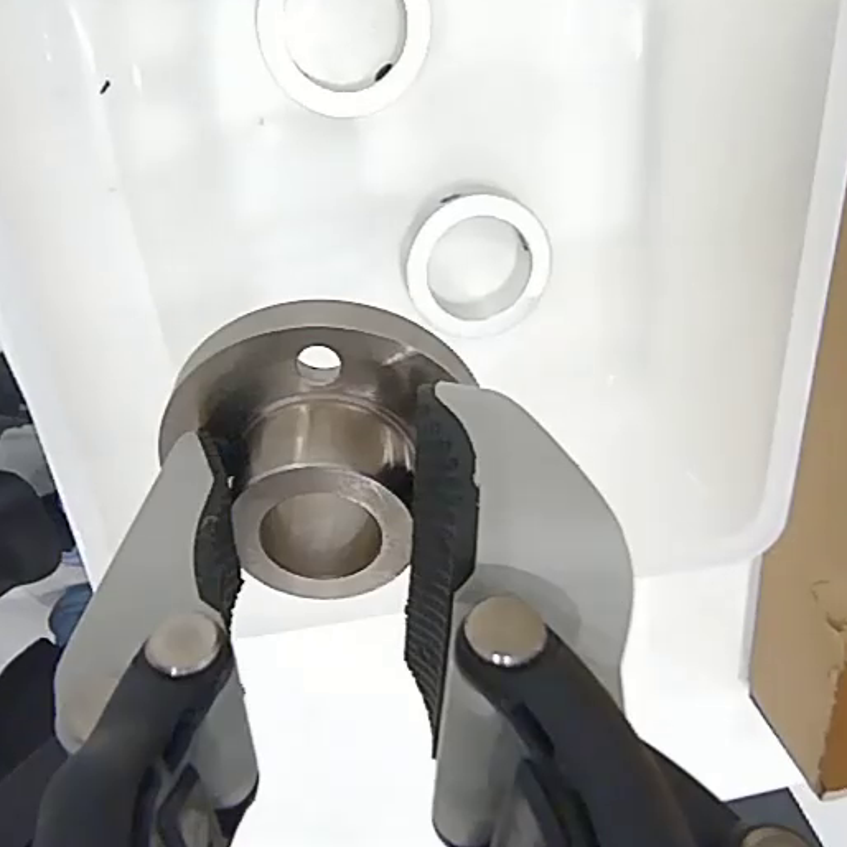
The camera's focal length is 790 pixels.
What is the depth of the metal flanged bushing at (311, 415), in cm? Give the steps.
True size ≈ 4.8 cm
Edges: (257, 577), (349, 304)
Size in pixels = sqrt((349 - 257)^2 + (577 - 304)^2) = 288 px
Depth = focal length * true size / size in pixels = 790 * 4.8 / 288 = 13.2 cm
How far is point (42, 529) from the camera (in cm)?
94.7
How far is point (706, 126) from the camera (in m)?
0.261
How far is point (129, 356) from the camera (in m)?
0.283
